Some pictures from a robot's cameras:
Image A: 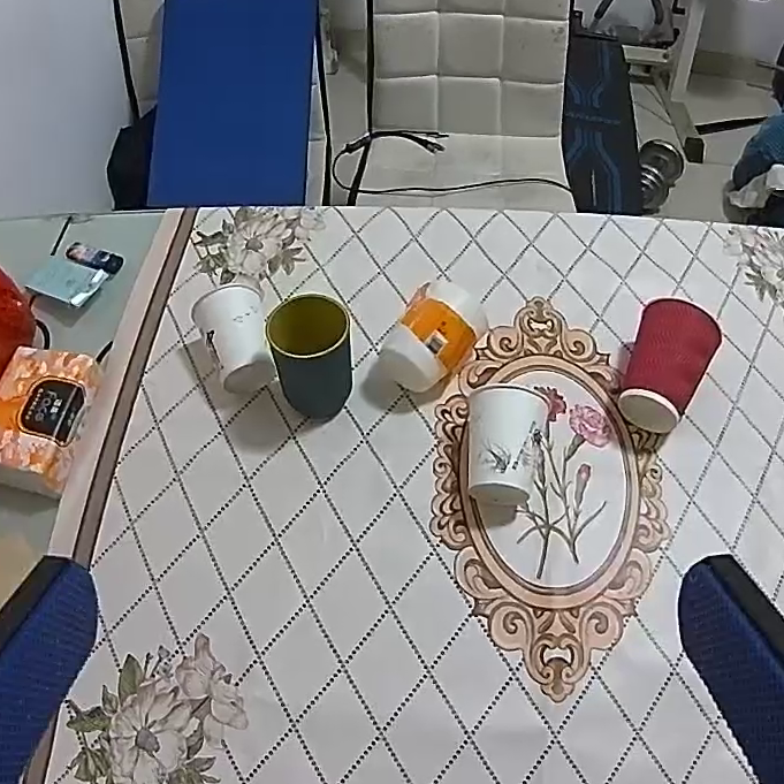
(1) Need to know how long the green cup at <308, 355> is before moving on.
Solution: 119mm
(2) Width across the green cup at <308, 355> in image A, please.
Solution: 68mm
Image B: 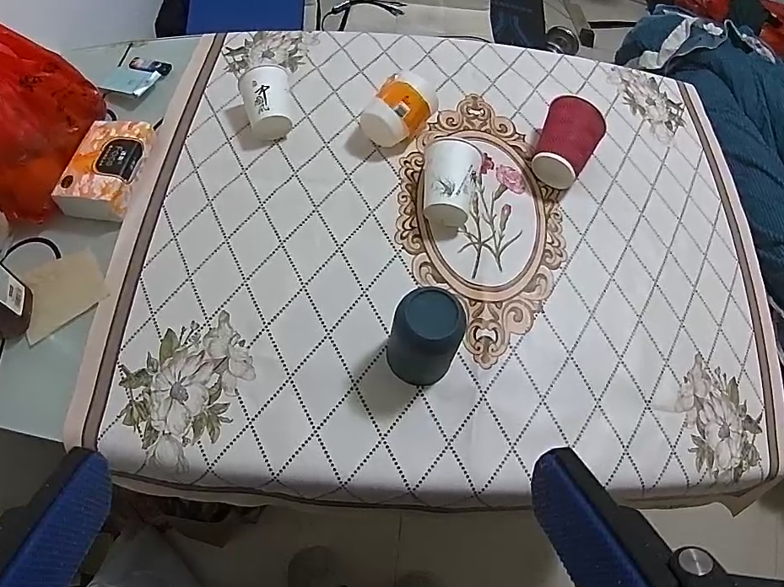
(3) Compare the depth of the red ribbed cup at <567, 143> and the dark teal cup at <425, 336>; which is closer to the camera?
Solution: The dark teal cup
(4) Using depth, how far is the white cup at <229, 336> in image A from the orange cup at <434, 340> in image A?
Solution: 194mm
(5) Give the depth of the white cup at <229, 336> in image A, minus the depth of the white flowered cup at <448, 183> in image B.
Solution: 92mm
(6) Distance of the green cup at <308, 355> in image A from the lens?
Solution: 643mm
